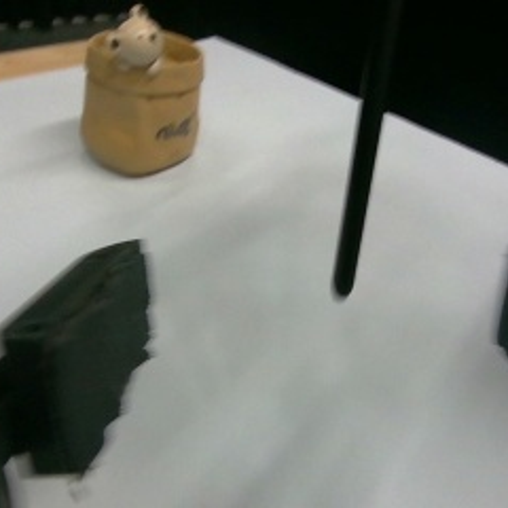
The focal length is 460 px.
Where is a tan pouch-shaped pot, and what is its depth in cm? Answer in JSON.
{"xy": [142, 102], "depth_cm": 29.3}
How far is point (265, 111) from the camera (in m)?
0.46
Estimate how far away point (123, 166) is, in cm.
31.6
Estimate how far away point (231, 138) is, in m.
0.40
